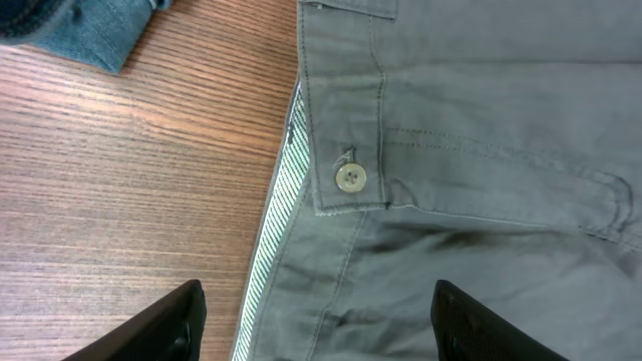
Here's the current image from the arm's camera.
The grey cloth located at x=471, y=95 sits 18 centimetres from the camera.
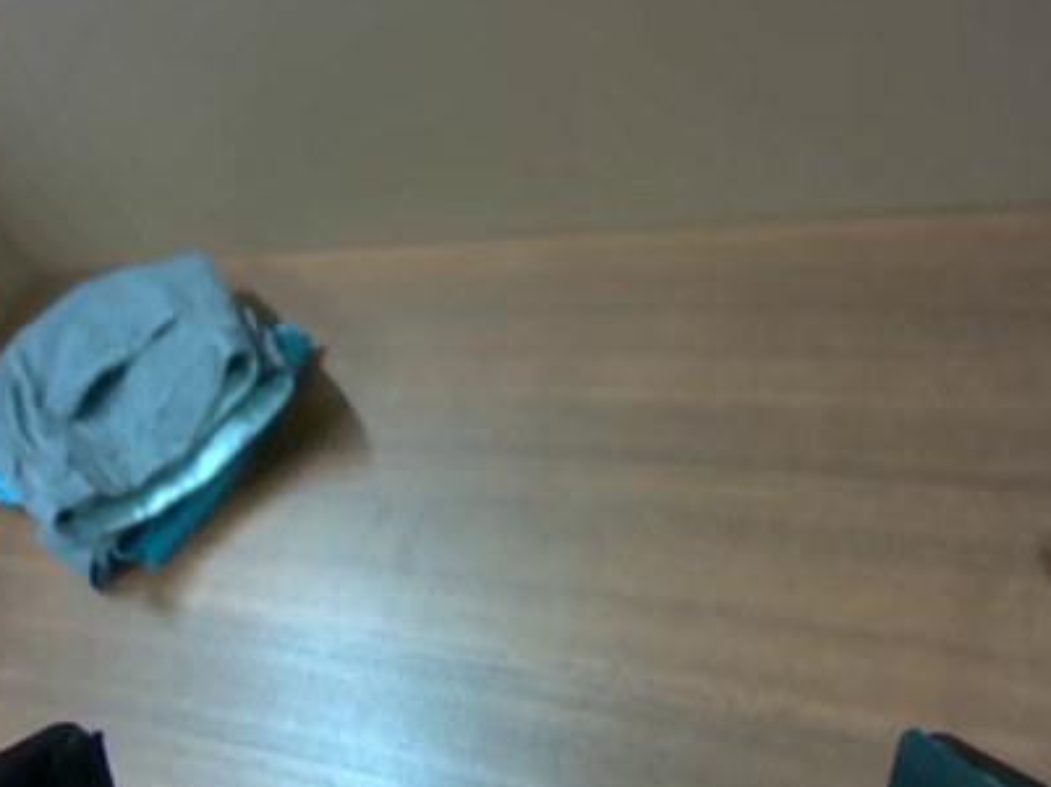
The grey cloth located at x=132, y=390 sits 66 centimetres from the camera.
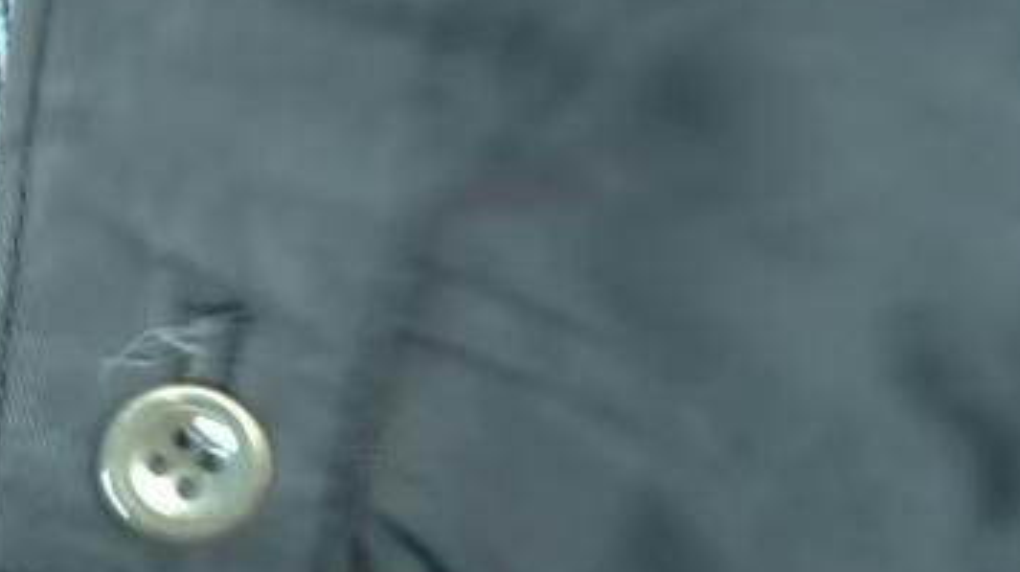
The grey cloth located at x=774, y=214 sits 11 centimetres from the camera.
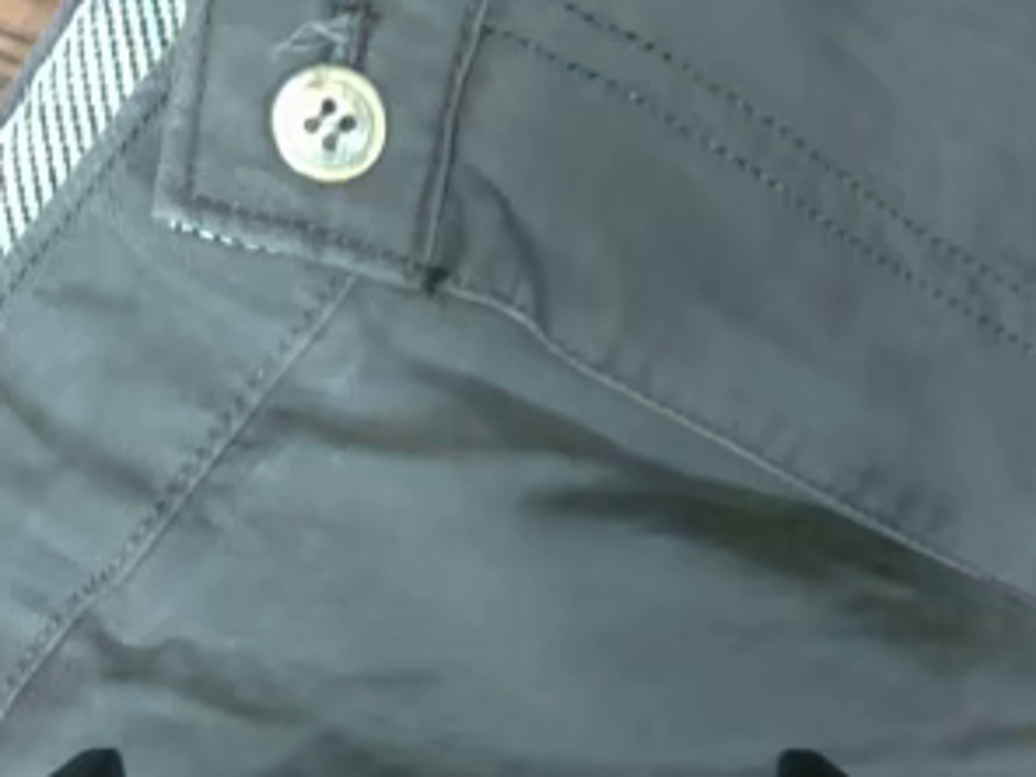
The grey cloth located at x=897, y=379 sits 18 centimetres from the camera.
